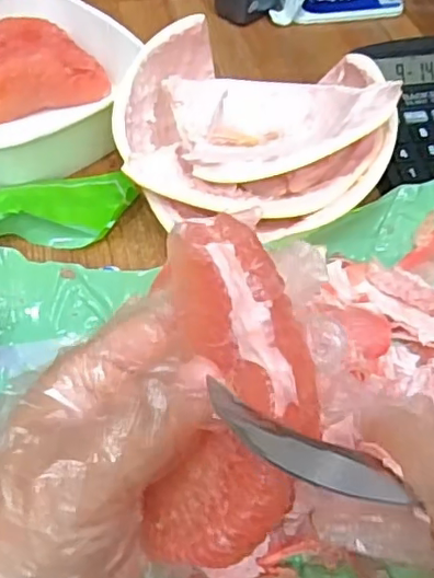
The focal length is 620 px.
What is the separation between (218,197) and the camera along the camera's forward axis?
0.366 meters

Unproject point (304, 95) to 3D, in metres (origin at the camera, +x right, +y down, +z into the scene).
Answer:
(0.054, -0.121, 0.397)

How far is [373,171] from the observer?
1.256ft

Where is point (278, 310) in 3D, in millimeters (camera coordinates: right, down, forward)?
(18, 6, 184)

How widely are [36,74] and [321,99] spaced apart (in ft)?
0.670

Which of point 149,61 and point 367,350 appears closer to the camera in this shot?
point 367,350

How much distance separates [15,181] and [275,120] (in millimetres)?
176

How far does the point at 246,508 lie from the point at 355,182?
25.4 cm

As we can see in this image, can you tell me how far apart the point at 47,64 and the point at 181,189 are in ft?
0.544

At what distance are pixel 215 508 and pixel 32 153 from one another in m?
0.300

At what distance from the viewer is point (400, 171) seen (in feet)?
1.427

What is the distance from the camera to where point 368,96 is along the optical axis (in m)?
0.363

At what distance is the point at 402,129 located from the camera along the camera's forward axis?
17.90 inches

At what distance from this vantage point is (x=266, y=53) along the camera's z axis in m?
0.552

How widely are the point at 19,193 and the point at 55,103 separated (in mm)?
113

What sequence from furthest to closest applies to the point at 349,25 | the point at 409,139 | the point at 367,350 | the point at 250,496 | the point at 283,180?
1. the point at 349,25
2. the point at 409,139
3. the point at 283,180
4. the point at 367,350
5. the point at 250,496

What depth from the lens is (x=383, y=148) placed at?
0.386 meters

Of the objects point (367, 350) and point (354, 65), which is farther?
point (354, 65)

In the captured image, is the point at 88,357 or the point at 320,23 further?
the point at 320,23

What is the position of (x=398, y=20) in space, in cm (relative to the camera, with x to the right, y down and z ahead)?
(16.9, -25.2, 60.1)

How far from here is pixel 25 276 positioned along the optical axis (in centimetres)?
35.5

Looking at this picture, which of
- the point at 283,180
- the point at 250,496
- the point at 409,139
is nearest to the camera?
the point at 250,496

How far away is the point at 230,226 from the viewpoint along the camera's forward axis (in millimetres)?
188
